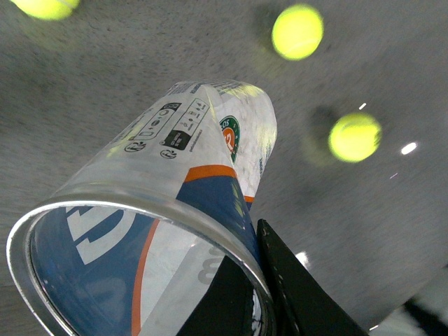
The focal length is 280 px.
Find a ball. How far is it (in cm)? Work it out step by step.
Location: (297, 31)
Endpoints: (275, 21), (319, 43)
Apparent size = √((319 - 275)² + (43 - 21)²) = 49 px
Physical size ≈ 6.4 cm
Distance = focal length × physical size / apparent size = 280 × 6.4 / 49 = 36.6 cm
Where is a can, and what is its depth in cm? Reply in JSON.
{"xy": [170, 188], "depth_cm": 6.9}
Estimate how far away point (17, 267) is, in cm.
8.1
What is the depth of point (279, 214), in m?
0.38
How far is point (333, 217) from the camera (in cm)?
42.1
